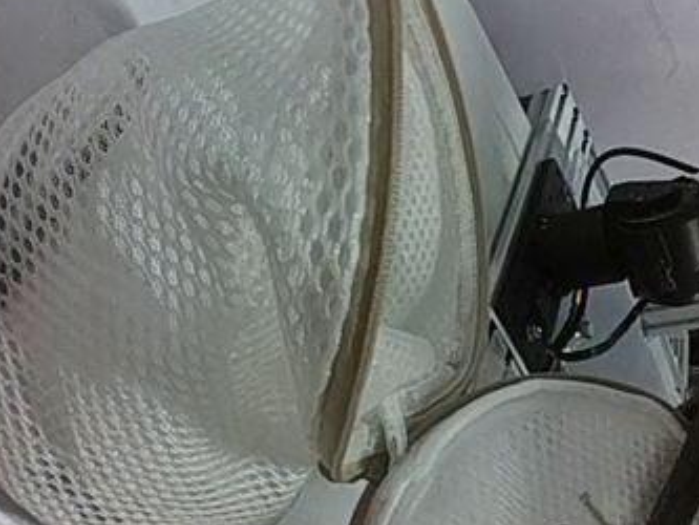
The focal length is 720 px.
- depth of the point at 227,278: 6.1 in
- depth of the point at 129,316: 6.2 in
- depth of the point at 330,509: 13.4 in
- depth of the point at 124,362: 6.3 in
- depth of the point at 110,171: 5.9 in
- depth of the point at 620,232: 19.2 in
